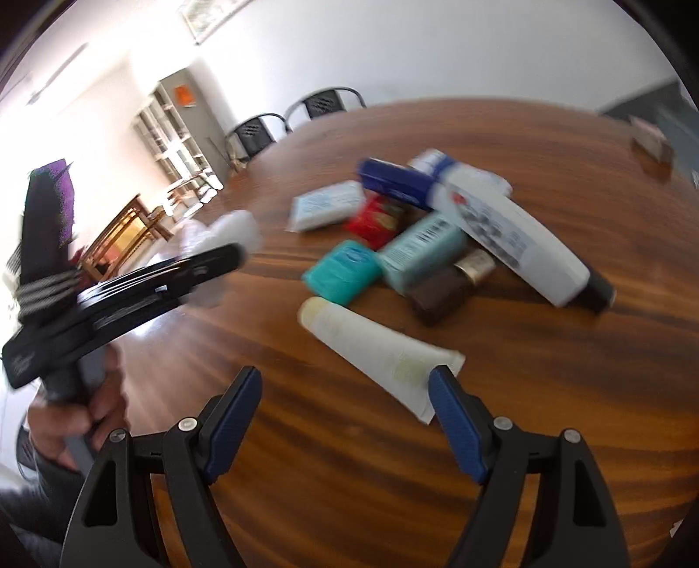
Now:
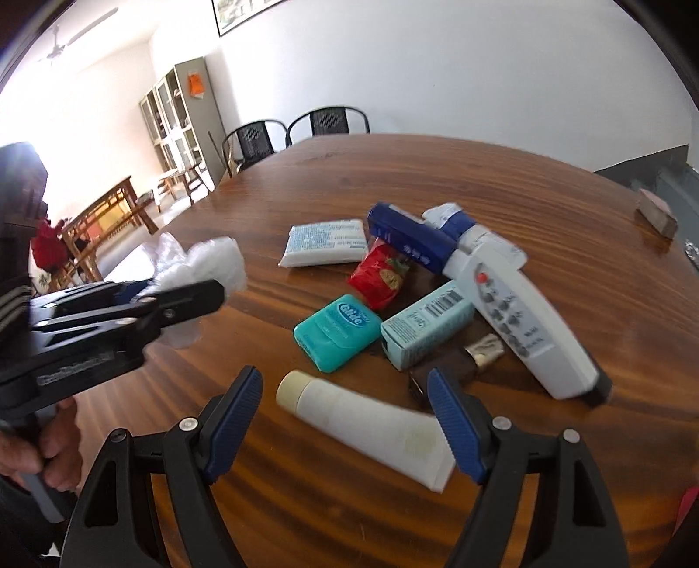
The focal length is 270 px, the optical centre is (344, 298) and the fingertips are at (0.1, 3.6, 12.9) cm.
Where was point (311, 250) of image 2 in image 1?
[317, 212]
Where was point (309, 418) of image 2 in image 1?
[322, 336]
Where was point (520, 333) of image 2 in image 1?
[505, 243]
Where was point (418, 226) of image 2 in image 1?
[400, 171]
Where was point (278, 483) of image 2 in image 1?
[302, 411]
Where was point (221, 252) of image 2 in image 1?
[240, 221]
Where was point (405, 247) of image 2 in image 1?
[392, 191]
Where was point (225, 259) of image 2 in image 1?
[243, 226]
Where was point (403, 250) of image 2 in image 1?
[392, 194]
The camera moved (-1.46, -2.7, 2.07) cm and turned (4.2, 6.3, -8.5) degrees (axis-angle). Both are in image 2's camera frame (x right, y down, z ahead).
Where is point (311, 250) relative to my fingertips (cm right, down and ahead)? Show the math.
Same point in image 1: (317, 212)
Lens distortion: too large to triangulate
Depth by eye ≈ 22.4 cm
Right of the camera = (x - centre x) * depth / focal length = (311 - 344) * 22.4 / 270 = -2.7 cm
Down from the camera = (y - centre y) * depth / focal length = (250 - 298) * 22.4 / 270 = -4.0 cm
From the fingertips = (right, down, depth) - fingertips = (-2.7, -4.0, 22.4) - (0.1, 3.6, 12.9) = (-2.8, -7.6, 9.5) cm
Between the fingers? no
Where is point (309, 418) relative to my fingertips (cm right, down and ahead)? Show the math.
Same point in image 1: (322, 336)
Lens distortion: too large to triangulate
Depth by eye ≈ 12.4 cm
Right of the camera ≈ -1.7 cm
Down from the camera ≈ 5.9 cm
From the fingertips = (right, down, depth) - fingertips = (-1.7, 5.9, 12.4) - (0.1, 3.6, 12.9) = (-1.8, 2.3, -0.5) cm
Between the fingers? no
